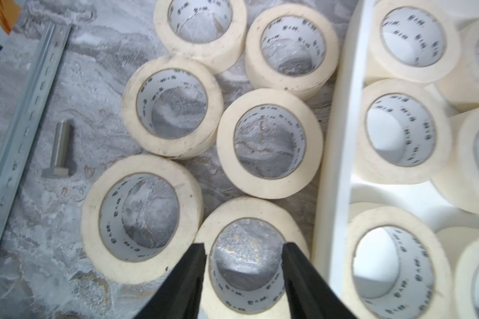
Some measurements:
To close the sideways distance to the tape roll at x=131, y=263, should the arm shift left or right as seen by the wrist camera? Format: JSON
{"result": "left"}
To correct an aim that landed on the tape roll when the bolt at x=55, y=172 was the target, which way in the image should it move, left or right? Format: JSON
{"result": "left"}
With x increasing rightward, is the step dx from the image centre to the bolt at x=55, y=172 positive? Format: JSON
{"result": "no"}
